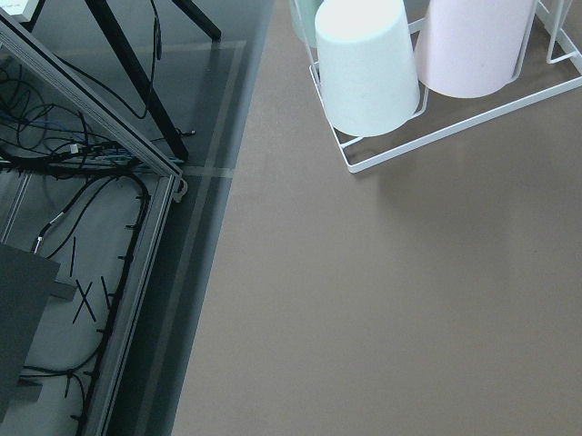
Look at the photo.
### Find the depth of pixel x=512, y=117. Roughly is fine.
15 inches

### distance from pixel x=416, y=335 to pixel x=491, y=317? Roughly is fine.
2 inches

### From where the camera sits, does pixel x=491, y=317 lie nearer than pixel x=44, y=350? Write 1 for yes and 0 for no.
1

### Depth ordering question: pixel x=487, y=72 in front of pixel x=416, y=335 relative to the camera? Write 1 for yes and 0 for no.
1

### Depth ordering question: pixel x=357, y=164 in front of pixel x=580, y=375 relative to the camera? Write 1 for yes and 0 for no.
0

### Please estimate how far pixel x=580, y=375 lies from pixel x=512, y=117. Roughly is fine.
9 inches

